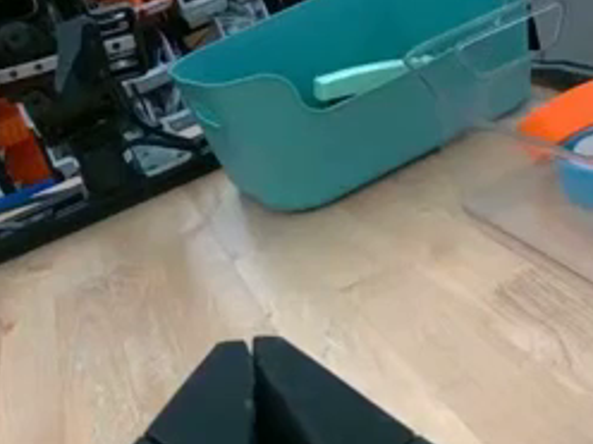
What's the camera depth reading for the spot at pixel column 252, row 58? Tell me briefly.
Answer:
Close to 71.5 cm.
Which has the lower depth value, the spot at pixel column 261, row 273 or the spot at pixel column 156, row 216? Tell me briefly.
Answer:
The spot at pixel column 261, row 273, it seems.
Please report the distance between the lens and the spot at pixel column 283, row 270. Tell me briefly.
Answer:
That's 54.0 cm.
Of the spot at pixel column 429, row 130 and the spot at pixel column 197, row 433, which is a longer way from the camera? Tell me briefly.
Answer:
the spot at pixel column 429, row 130
